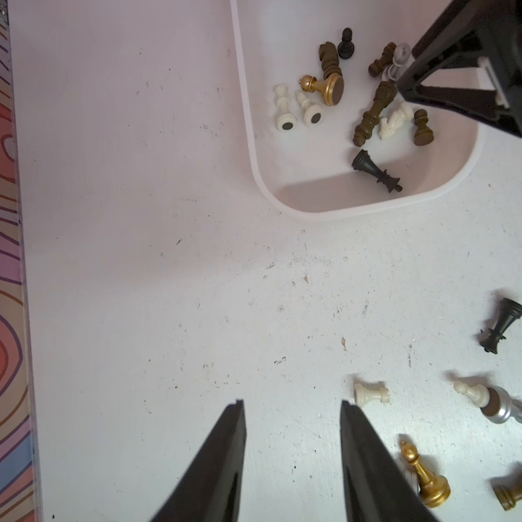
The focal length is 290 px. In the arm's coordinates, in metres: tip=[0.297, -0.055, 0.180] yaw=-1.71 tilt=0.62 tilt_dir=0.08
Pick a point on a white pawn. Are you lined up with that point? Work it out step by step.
White pawn: at (286, 120)
Where the gripper would land if lowered vertically: (318, 343)
Offset right in the image ≈ -0.026 m
Offset up in the image ≈ 0.190 m
Image right, in the arm's axes = (cos(yaw), sin(yaw)) = (cos(-1.71), sin(-1.71)) = (-0.139, -0.990)
Image up, in the arm's axes = (-sin(yaw), cos(yaw)) = (0.990, -0.139)
Move = offset right × image right + offset up × image up = -0.026 × (-0.139, -0.990) + 0.190 × (0.990, -0.139) = (0.192, -0.001) m
New position = tip + move = (0.297, -0.055) + (0.192, -0.001) = (0.489, -0.056) m
Length of the move = √(0.192² + (-0.001)²) = 0.192 m
Lined up (within 0.02 m)? 0.192 ≥ 0.02, so no
